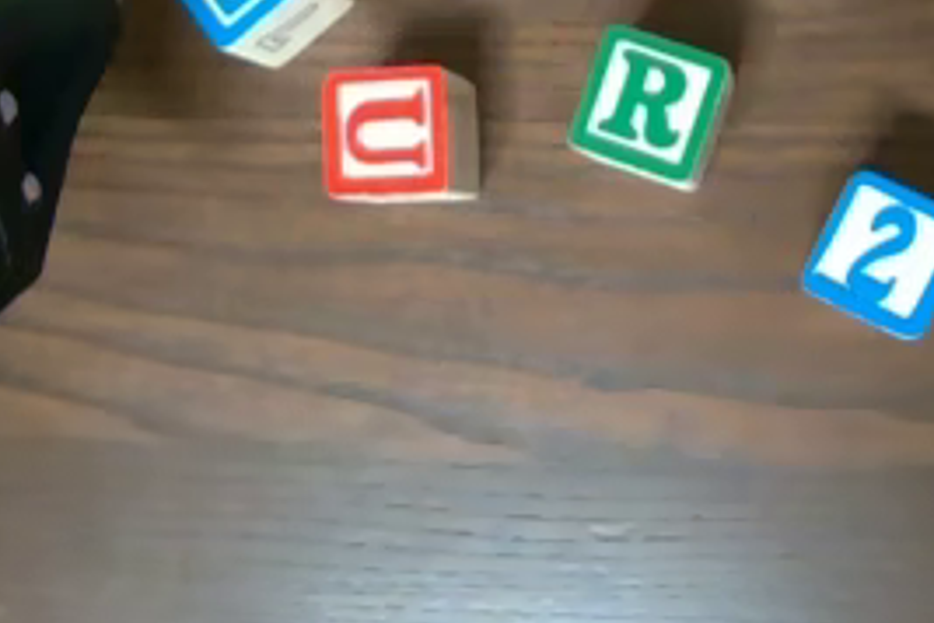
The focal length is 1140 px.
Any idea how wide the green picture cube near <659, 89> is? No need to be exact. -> 3 cm
